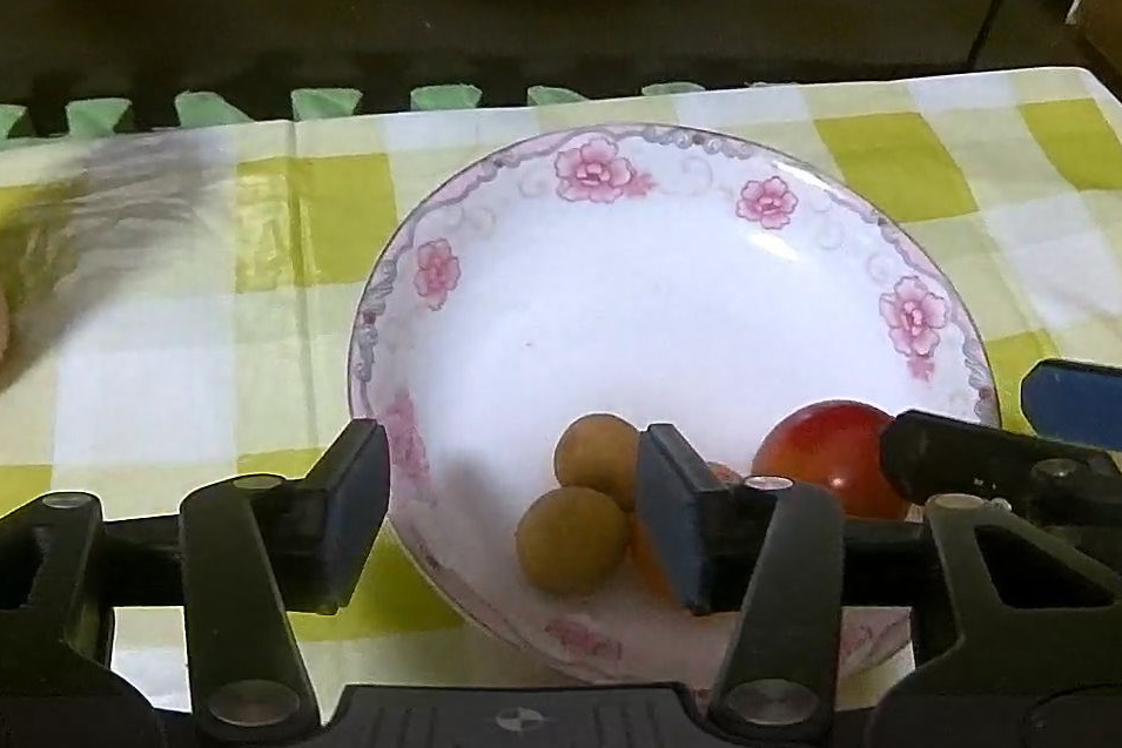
What depth does the camera see the white floral-rimmed porcelain bowl at?
=> approx. 10.9 inches
To grasp the small brown round fruit seen at <569, 541>, what opening width is needed?
=> approx. 1.1 inches
Find the distance between the small brown round fruit seen at <569, 541> and the camera.
=> approx. 7.7 inches
